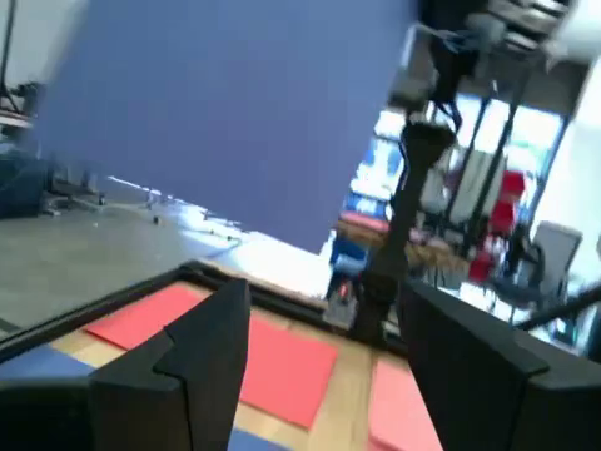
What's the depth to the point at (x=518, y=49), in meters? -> It's 0.327 m away.
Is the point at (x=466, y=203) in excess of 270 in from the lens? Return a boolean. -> false
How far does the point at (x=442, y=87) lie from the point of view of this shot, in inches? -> Approximately 23.3 in.
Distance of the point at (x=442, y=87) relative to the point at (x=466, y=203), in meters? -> I'd say 2.664 m.
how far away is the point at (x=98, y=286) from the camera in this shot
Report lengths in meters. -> Maybe 2.506 m.
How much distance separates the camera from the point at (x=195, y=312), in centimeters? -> It's roughly 8.1 cm from the lens.
